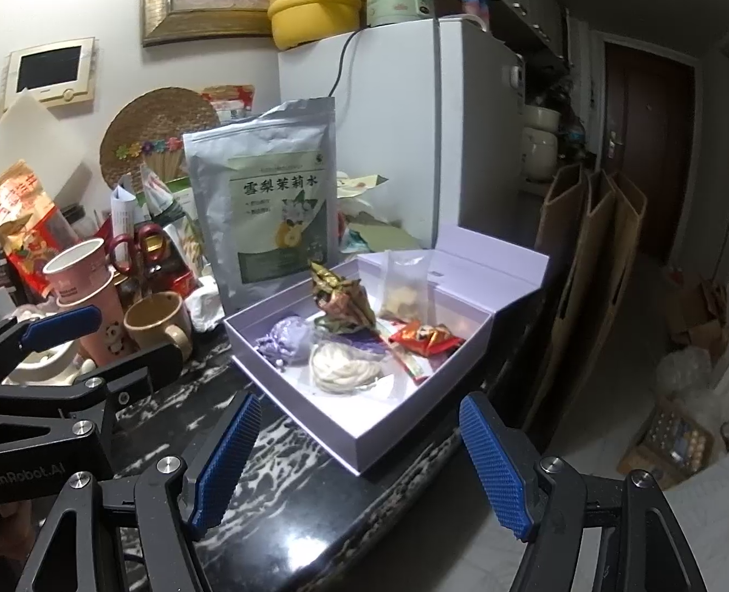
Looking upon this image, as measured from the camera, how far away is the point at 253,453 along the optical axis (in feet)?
0.93

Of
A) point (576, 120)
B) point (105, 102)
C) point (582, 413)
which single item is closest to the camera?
point (105, 102)

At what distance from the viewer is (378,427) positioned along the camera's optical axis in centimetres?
25.3

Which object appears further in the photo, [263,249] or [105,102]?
[105,102]

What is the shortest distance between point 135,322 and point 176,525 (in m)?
0.41

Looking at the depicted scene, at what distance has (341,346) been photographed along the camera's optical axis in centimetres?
37.0

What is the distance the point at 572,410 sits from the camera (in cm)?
111.3

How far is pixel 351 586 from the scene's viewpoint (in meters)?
0.35

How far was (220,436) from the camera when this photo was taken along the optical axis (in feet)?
0.28

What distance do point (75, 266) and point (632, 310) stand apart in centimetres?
248.8

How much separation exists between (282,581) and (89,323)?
226mm

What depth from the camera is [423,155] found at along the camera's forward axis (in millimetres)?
603

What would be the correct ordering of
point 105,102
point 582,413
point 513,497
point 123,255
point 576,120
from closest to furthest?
1. point 513,497
2. point 123,255
3. point 105,102
4. point 582,413
5. point 576,120

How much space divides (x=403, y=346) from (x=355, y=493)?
175 mm

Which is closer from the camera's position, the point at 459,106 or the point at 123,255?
the point at 123,255

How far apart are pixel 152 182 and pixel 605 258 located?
967mm

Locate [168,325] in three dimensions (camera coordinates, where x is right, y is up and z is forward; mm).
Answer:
(-230, -33, 348)

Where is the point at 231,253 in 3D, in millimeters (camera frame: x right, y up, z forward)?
(-166, 54, 399)

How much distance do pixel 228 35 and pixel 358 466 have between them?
3.139ft

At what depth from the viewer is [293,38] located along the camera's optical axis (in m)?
0.61

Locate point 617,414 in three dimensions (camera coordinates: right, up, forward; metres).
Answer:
(1.057, -0.483, 1.055)

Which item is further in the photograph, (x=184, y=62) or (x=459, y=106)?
(x=184, y=62)

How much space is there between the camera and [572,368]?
72.3cm
